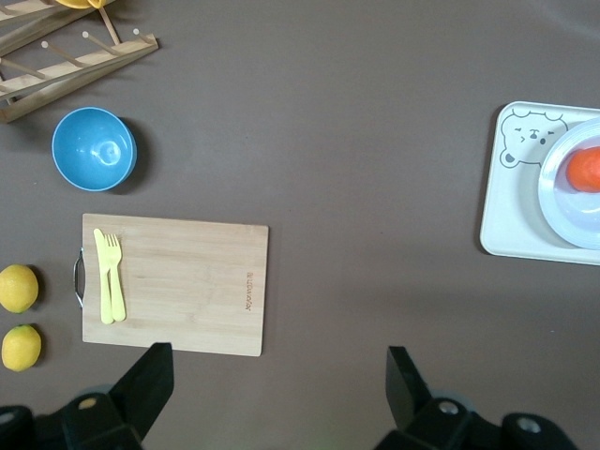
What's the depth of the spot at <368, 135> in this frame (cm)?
62.8 centimeters.
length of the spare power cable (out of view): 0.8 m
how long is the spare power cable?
0.8 m
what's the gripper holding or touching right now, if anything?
nothing
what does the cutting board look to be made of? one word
wood
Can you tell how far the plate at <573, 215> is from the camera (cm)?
63.6 centimeters.
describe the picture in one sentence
A top-down view of a grey-brown surface with a cutting board holding a yellow knife and fork, a blue bowl, two lemons, part of a wooden rack, and a white bear tray with a plate and a round orange item, with black gripper fingers at the bottom edge.
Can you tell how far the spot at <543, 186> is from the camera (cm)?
63.0 centimeters.
